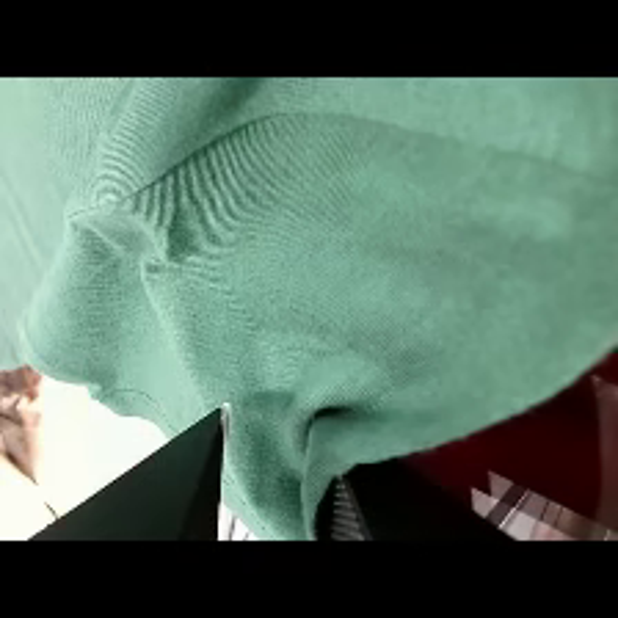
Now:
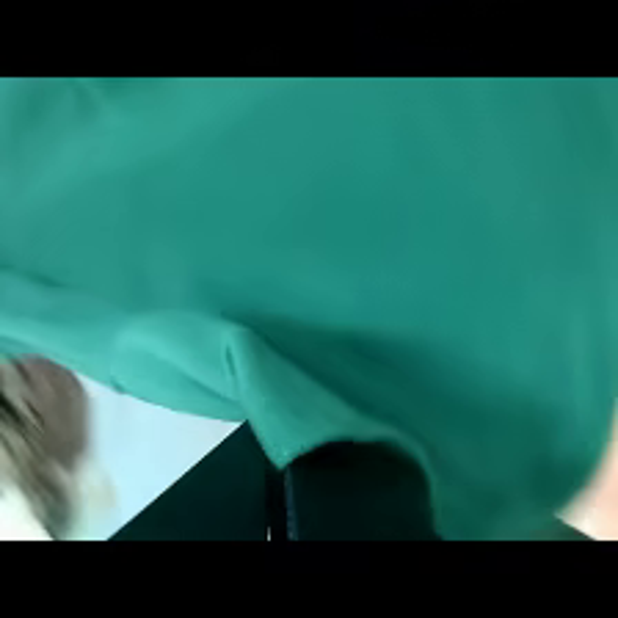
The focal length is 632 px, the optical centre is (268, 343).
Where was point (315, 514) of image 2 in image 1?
on the gripper
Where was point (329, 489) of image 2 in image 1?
on the gripper
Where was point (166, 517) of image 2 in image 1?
on the gripper
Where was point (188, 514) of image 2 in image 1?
on the gripper
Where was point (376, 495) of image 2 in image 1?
on the gripper
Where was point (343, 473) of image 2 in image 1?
on the gripper
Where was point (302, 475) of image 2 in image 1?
on the gripper
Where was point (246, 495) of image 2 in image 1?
on the gripper
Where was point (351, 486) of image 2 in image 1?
on the gripper
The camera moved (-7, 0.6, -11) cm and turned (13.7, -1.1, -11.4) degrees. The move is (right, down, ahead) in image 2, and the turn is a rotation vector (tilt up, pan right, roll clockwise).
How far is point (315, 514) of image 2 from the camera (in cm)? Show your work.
Match in image 1: it moves with the camera, so can't triangulate
Depth by eye: about 11.0 cm
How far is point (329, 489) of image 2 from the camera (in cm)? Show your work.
Match in image 1: it moves with the camera, so can't triangulate
Depth by eye: about 11.8 cm
